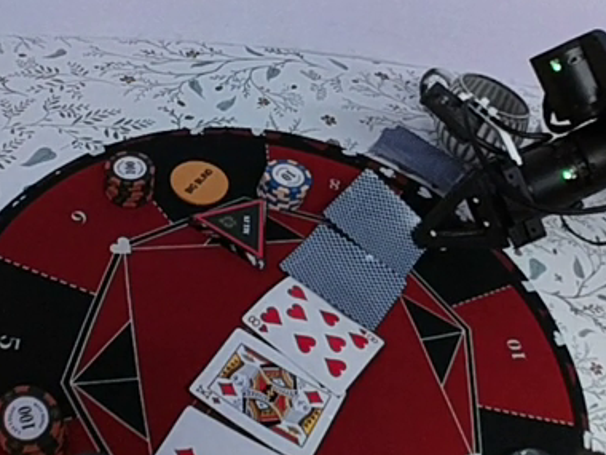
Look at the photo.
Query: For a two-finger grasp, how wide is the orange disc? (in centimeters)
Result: 4.6
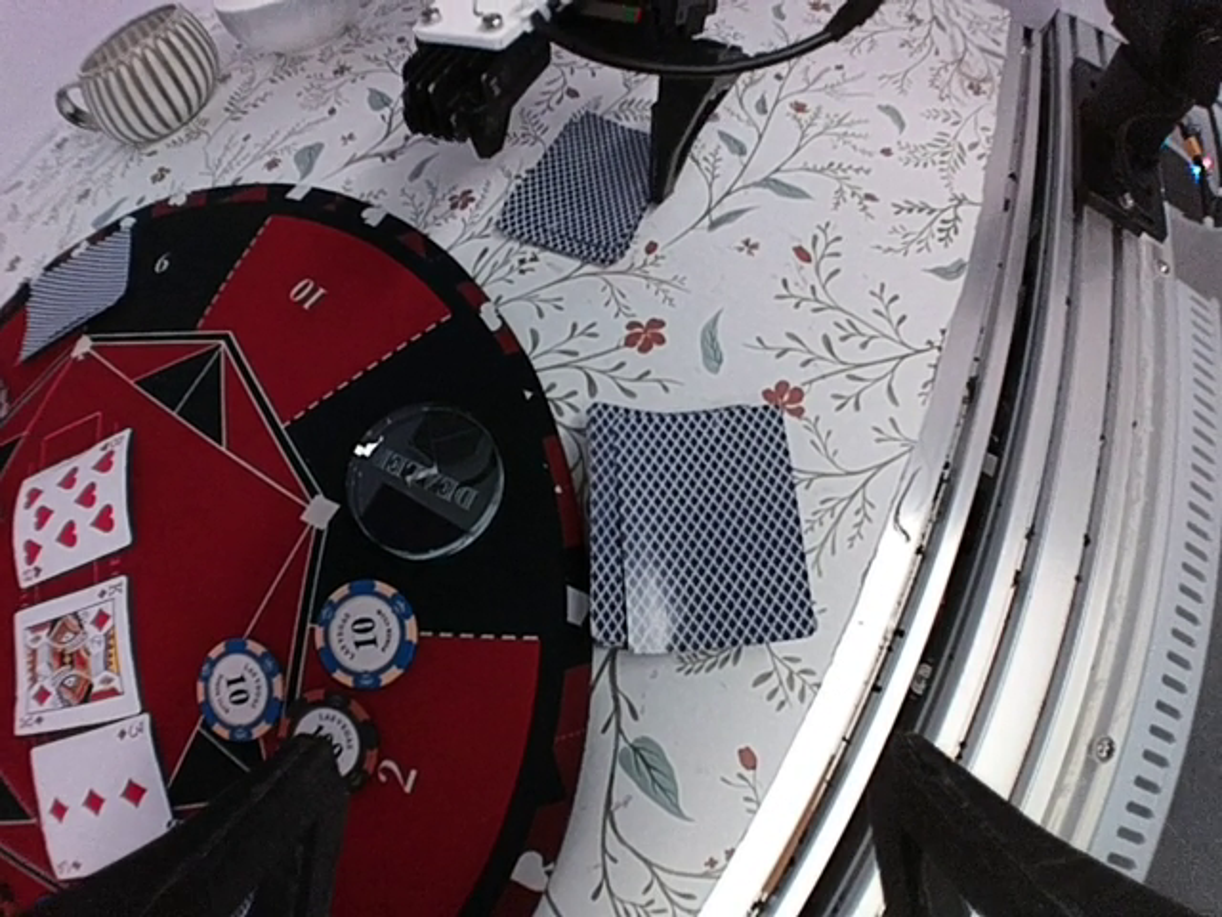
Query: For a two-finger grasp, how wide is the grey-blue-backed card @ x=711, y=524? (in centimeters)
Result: 6.0
